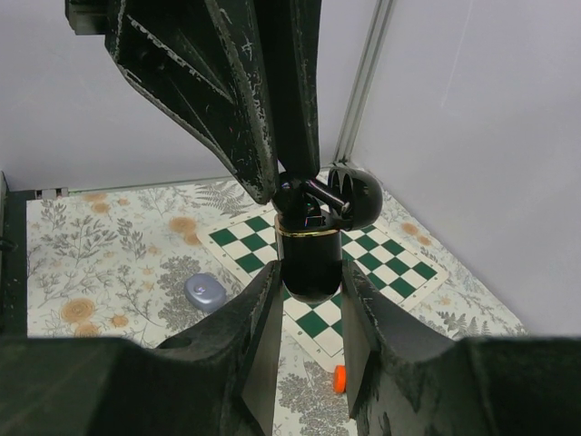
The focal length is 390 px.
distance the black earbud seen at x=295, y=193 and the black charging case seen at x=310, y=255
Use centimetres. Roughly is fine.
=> 2 cm
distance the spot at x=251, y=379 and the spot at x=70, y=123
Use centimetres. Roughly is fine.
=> 78 cm
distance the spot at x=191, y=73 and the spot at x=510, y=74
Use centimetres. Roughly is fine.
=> 64 cm
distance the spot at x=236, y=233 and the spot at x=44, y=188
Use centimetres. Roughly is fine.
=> 39 cm
